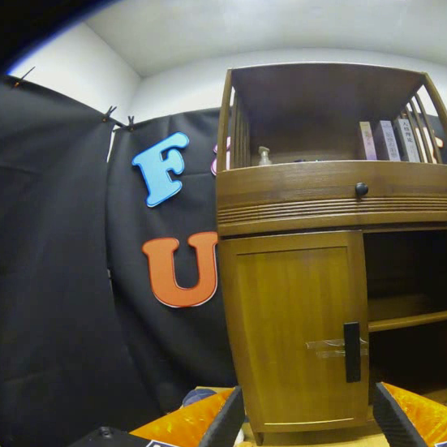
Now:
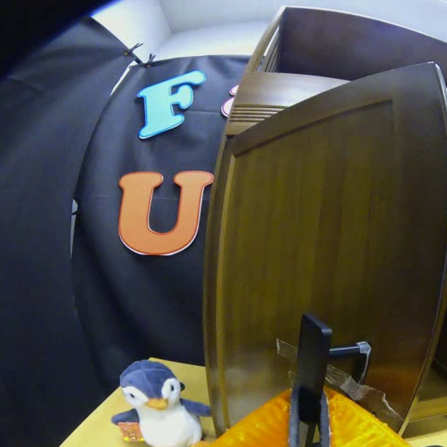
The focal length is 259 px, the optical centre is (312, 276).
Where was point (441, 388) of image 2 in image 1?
[433, 385]
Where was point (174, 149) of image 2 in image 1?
[180, 214]
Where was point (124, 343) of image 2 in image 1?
[173, 378]
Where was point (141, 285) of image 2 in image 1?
[180, 331]
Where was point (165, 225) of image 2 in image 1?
[190, 281]
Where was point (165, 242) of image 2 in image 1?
[193, 294]
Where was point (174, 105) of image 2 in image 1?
[169, 171]
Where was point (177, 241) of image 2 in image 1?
[202, 293]
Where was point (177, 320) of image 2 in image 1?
[215, 354]
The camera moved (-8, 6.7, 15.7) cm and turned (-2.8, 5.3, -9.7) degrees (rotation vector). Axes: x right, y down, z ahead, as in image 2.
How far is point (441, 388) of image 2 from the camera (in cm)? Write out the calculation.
In image 1: (433, 385)
Lens distortion: too large to triangulate
Estimated depth ≈ 51.4 cm
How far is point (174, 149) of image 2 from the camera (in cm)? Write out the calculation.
In image 1: (180, 214)
Lens distortion: too large to triangulate
Estimated depth ≈ 64.0 cm
